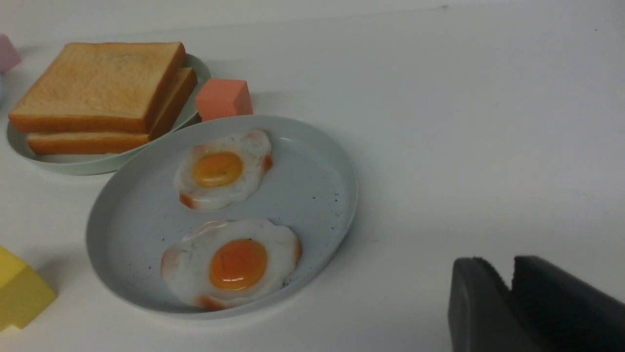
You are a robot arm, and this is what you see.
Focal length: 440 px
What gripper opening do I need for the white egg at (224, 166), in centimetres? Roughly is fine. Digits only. 8
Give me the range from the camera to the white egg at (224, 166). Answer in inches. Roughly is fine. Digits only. 13
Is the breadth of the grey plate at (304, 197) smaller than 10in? Yes.
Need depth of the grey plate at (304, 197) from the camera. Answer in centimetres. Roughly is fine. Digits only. 33
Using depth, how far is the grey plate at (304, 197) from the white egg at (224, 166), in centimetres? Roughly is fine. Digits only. 7
